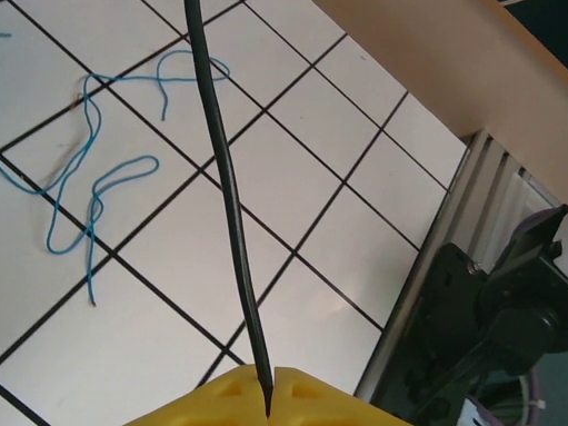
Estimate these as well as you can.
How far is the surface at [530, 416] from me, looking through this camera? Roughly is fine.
Approx. 38 cm
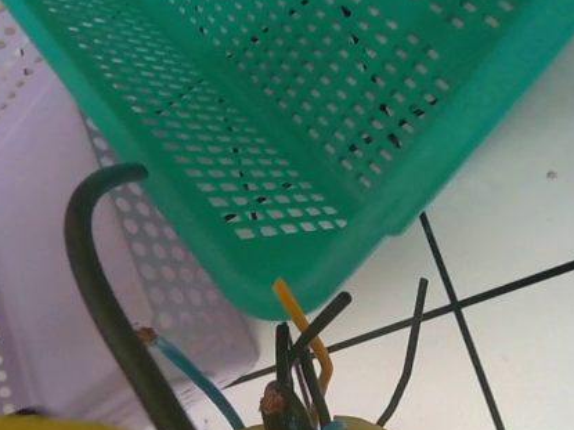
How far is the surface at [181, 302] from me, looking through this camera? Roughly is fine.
Approx. 30 cm
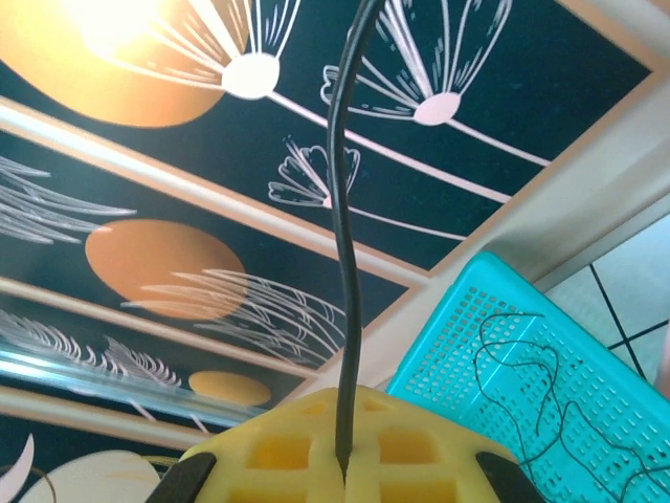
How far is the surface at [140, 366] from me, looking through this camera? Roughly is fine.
Approx. 83 cm
